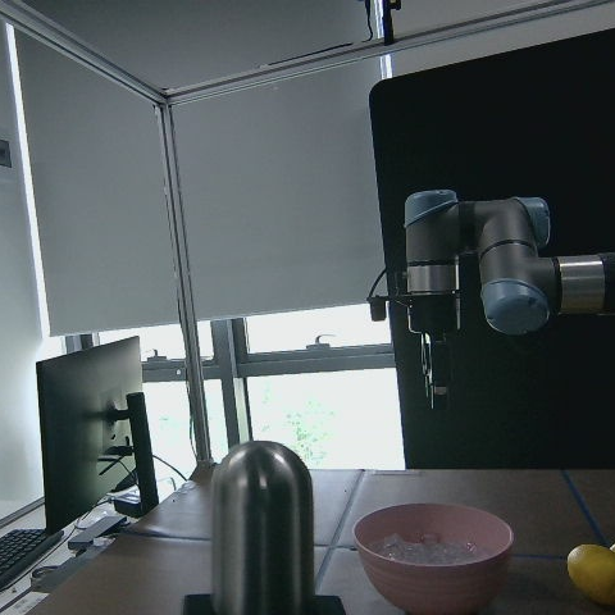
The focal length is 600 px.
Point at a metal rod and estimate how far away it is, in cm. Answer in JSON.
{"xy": [162, 109], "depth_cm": 146.7}
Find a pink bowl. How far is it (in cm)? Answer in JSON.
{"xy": [418, 588], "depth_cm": 69.1}
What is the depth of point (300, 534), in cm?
13.6
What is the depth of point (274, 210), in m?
2.631
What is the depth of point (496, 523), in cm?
78.6
